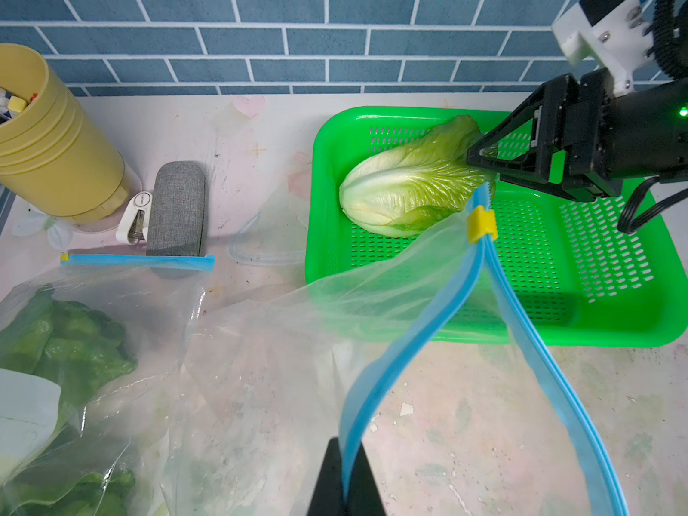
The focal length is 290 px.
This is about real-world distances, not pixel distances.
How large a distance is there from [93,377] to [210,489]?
151 millimetres

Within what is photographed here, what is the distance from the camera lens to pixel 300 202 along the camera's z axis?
1.366 feet

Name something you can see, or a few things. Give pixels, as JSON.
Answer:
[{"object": "clear zipper bag", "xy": [365, 290]}]

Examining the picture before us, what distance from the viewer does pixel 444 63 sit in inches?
19.21

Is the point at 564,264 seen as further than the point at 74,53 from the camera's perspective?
No

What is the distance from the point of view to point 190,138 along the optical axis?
45.6cm

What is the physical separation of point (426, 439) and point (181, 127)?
533 mm

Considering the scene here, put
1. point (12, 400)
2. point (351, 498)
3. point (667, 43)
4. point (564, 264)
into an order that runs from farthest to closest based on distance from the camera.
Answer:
point (564, 264) → point (12, 400) → point (667, 43) → point (351, 498)

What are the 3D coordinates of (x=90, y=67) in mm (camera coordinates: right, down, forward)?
(-385, -271, 459)

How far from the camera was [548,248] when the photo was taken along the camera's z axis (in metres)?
0.384

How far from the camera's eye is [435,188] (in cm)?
30.6

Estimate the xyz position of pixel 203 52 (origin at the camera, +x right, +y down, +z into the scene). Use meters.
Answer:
(-0.211, -0.287, 0.452)

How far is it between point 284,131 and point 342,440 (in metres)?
0.464

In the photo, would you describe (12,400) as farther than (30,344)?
No

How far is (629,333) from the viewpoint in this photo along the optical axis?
0.268m

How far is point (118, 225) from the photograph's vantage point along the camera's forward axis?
0.386 metres

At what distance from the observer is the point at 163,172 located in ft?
1.275

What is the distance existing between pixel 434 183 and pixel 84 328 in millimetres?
366
